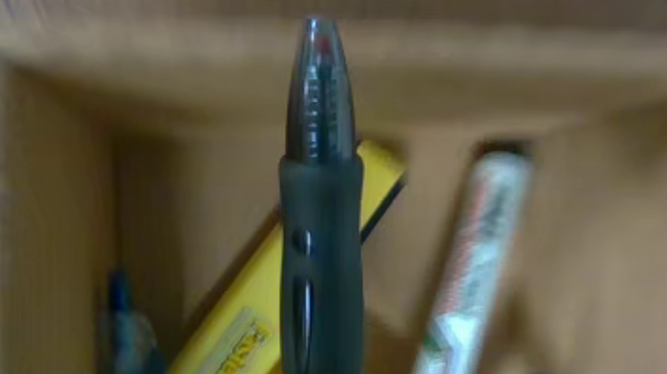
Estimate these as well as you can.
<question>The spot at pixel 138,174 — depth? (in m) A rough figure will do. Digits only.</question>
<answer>0.18</answer>
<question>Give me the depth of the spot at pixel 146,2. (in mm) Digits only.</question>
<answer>184</answer>
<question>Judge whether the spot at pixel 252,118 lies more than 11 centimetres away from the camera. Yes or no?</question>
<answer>Yes.</answer>
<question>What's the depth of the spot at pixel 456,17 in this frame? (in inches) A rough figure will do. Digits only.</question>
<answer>8</answer>
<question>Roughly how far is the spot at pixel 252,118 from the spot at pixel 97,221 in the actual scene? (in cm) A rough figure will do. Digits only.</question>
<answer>5</answer>
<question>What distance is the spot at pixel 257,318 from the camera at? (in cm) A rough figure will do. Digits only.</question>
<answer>17</answer>
